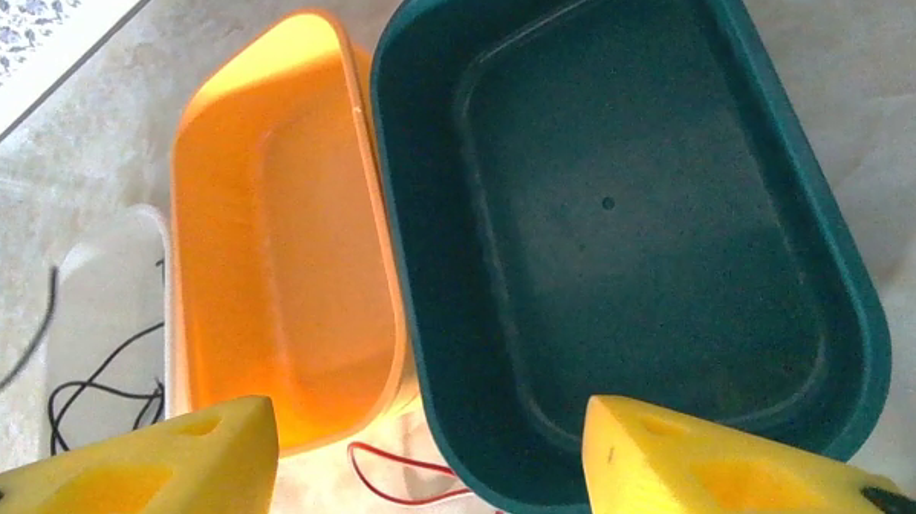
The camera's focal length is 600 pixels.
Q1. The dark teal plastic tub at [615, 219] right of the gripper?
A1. yes

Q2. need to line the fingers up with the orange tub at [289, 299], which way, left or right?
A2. left

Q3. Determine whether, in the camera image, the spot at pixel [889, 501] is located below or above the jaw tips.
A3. below

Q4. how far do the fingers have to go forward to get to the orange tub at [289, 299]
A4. 26.0 centimetres

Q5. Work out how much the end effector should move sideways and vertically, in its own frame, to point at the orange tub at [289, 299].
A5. 9.0 centimetres left, then 15.9 centimetres down

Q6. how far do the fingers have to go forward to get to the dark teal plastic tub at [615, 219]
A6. 18.0 centimetres

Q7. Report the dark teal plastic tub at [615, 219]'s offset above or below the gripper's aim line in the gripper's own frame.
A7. 5.8 centimetres down

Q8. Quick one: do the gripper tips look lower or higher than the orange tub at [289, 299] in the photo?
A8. lower

